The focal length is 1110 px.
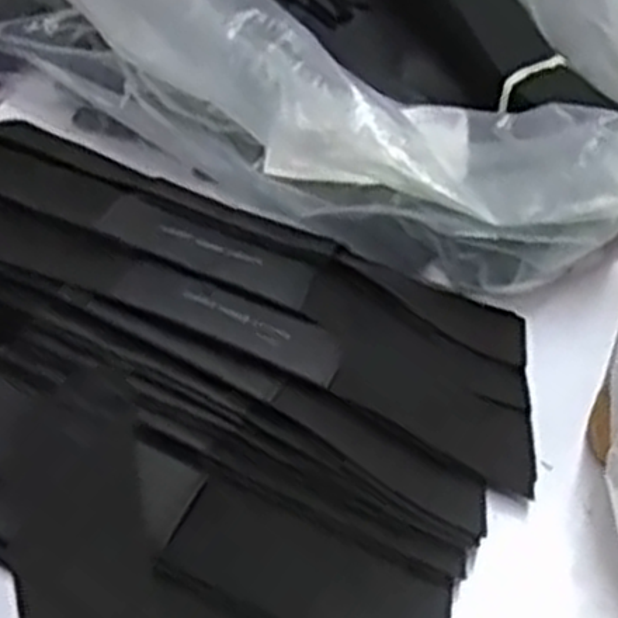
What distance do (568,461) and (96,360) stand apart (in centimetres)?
21.5

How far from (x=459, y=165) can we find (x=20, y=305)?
21.8cm

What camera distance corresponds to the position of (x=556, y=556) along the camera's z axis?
472mm

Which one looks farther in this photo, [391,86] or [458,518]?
[391,86]

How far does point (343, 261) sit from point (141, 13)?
163mm

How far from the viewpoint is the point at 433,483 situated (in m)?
0.48

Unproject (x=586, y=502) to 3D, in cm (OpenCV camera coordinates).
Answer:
(12.4, 8.6, 49.0)

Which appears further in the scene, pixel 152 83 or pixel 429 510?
pixel 152 83

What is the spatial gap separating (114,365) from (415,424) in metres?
0.13

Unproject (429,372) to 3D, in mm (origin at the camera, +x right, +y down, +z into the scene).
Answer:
(56, 30, 511)

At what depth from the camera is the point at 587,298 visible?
1.815 ft

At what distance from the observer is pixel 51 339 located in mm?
495

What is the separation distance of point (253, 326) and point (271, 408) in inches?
1.63

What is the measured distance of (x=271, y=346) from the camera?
500 mm

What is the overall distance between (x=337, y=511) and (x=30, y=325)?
15.8cm

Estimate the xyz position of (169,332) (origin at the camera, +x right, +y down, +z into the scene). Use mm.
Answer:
(-61, 10, 495)

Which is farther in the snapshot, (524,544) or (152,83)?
(152,83)

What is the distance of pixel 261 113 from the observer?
1.827 feet

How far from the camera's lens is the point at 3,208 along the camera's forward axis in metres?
0.52

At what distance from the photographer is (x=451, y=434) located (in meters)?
0.50

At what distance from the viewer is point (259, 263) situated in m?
0.54
